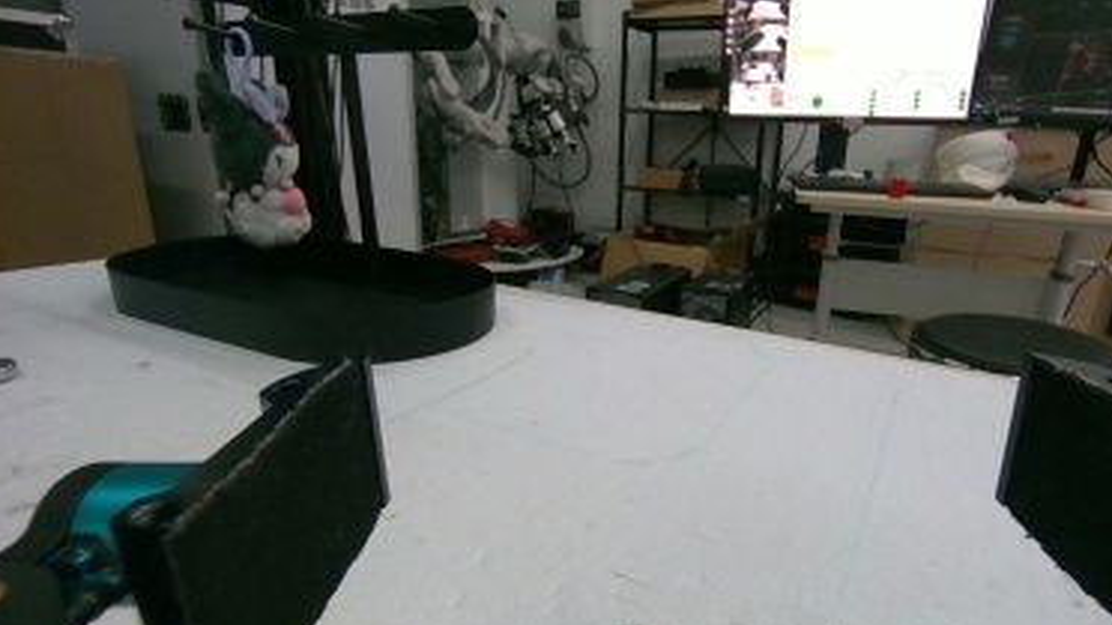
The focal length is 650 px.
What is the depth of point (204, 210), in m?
2.100
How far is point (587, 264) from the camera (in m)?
3.270
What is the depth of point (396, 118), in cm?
225.0
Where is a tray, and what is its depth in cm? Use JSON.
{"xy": [360, 291], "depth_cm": 50.4}
